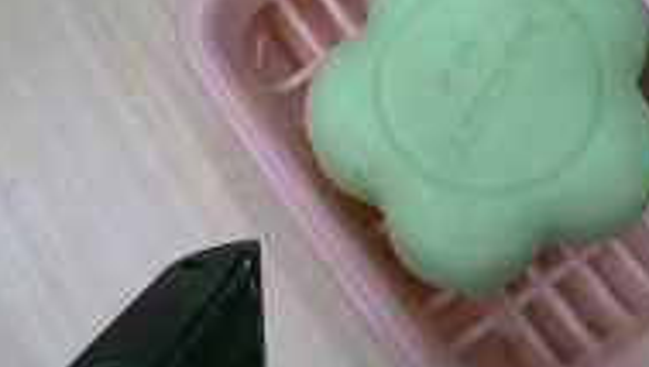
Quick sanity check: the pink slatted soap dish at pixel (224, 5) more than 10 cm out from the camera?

yes

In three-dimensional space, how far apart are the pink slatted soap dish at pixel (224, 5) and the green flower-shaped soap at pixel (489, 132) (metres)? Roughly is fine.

0.07 m

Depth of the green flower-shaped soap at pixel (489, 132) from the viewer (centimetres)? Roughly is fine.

12 cm

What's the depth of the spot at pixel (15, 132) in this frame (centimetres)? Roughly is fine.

20 cm

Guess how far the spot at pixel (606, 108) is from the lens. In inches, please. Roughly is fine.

5 in

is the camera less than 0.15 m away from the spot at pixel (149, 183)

no

